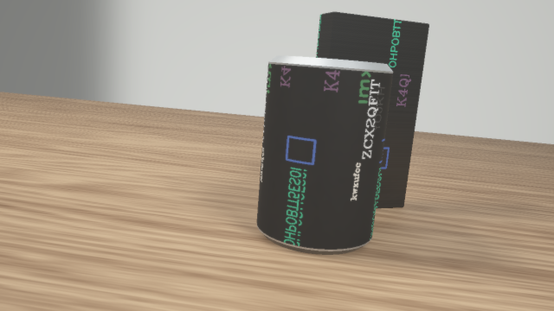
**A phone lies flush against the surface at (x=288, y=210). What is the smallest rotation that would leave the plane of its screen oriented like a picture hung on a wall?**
0 deg

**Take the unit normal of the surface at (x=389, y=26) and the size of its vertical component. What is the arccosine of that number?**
90 deg

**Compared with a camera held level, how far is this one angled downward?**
11 deg

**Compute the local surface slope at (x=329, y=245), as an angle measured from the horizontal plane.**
89 deg

